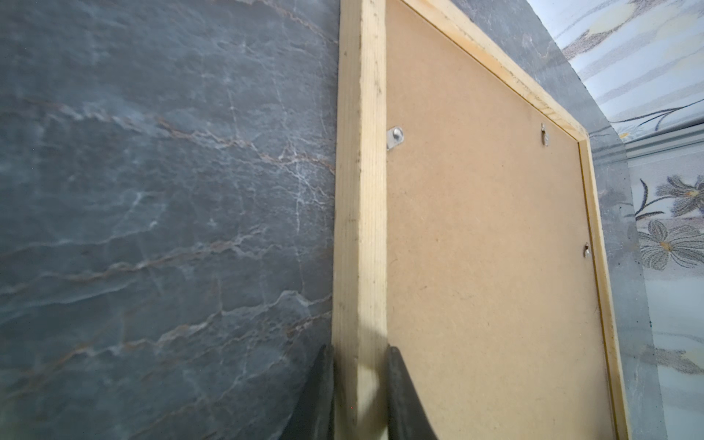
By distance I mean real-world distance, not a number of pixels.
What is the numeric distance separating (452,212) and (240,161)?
0.108 m

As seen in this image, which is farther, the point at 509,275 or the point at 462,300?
the point at 509,275

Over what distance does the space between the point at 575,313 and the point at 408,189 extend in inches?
8.71

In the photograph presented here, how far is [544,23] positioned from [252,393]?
499mm

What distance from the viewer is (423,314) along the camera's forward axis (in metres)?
0.116

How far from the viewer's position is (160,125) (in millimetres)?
78

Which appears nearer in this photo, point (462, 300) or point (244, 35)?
point (244, 35)

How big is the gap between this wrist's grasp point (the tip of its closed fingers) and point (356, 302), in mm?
24

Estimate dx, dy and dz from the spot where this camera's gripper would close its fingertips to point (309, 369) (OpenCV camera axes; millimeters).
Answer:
(-19, 4, 1)

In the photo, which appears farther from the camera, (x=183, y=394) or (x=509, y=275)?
(x=509, y=275)

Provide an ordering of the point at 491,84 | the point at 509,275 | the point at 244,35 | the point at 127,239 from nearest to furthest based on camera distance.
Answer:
the point at 127,239 < the point at 244,35 < the point at 509,275 < the point at 491,84

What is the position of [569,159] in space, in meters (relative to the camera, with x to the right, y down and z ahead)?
(0.234, -0.060, 0.272)

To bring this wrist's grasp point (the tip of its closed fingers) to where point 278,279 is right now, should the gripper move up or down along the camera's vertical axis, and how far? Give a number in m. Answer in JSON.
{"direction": "up", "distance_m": 0.029}

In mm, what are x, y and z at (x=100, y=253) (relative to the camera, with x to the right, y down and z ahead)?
(-72, 9, 68)

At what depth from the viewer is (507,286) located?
159mm

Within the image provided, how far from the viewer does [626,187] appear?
51.8cm

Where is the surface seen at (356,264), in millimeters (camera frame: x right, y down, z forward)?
(-1, 16, 90)

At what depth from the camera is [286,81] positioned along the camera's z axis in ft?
0.343

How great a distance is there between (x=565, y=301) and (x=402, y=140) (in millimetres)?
209

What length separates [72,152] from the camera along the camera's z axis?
0.219 ft

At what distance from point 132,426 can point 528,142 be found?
27.7 cm

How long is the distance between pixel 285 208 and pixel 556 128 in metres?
0.300

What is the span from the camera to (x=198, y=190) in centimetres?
8.2

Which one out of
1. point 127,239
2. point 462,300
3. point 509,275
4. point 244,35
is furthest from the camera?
point 509,275

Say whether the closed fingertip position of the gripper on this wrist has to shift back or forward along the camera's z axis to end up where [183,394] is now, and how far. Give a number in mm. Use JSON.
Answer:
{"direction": "back", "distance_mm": 21}

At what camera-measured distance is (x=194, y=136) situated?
8.3 cm

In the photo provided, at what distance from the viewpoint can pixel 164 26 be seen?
8.2 cm
